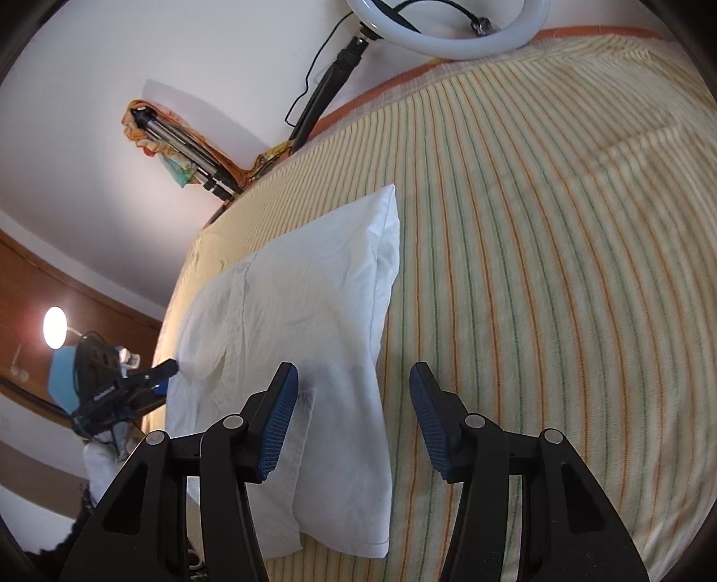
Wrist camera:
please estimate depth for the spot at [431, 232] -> 14.4 centimeters.
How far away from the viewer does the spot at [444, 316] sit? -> 12.0 centimeters.
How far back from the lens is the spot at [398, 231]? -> 15.5 centimeters.
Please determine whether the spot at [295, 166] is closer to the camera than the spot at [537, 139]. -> No.
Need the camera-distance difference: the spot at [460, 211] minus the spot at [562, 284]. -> 4.7 centimeters.
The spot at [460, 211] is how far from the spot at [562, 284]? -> 6.8 centimeters.
